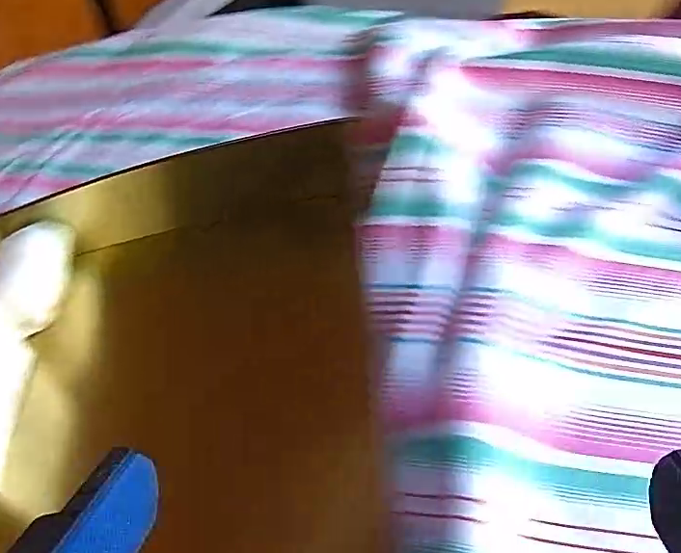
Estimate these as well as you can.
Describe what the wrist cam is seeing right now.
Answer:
A shiny gold-brown item with a crease near its top edge takes up much of the left side, with a bright white shape at the far left. Behind and beside it is striped fabric in pink, green and white, partly blown out and blurry. A blue and black gripper tip shows at the lower left, with another dark tip at the right edge.
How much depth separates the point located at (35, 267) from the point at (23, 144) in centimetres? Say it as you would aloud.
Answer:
twenty-one centimetres
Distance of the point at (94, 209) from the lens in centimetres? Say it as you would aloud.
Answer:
thirty-six centimetres
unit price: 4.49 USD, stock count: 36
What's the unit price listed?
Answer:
The unit price is 4.49 USD.
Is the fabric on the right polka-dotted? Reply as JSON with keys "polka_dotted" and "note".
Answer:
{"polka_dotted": false, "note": "The fabric is striped, in pink, green and white."}
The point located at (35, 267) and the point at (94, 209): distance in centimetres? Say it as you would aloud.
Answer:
six centimetres
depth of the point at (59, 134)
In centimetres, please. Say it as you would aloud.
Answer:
fifty-three centimetres
